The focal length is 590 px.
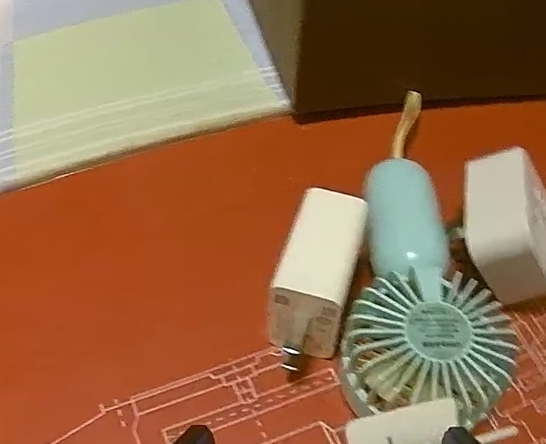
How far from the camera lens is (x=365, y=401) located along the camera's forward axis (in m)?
0.19

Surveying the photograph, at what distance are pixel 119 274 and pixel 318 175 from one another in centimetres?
10.8

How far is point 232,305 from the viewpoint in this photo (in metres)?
0.24

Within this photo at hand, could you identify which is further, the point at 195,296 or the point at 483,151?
the point at 483,151

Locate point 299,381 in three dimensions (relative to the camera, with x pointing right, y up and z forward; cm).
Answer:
(1.0, -6.0, 21.7)

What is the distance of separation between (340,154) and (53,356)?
17.0 cm

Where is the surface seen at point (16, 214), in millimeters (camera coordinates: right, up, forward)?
(-125, 6, 268)

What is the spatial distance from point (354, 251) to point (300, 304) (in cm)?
2.8

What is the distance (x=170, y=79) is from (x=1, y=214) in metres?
0.12

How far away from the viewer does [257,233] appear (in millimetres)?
264

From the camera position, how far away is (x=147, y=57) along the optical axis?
13.66 inches

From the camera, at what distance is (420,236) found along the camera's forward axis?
0.748 feet

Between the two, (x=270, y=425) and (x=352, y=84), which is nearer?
(x=270, y=425)

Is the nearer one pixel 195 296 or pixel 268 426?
pixel 268 426

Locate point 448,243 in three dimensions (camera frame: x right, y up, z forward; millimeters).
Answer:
(74, -8, 240)

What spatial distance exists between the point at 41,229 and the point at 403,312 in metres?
0.17

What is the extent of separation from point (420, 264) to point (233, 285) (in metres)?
0.08

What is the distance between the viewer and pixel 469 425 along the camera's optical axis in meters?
0.19

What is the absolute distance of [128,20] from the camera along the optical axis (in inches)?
14.75

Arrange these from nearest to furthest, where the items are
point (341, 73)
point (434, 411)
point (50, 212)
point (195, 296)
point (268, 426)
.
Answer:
point (434, 411) → point (268, 426) → point (195, 296) → point (50, 212) → point (341, 73)

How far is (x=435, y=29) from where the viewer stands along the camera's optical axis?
28.3 centimetres

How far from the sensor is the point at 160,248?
257 mm

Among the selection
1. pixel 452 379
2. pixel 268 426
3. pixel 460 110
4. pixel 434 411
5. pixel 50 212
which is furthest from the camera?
pixel 460 110
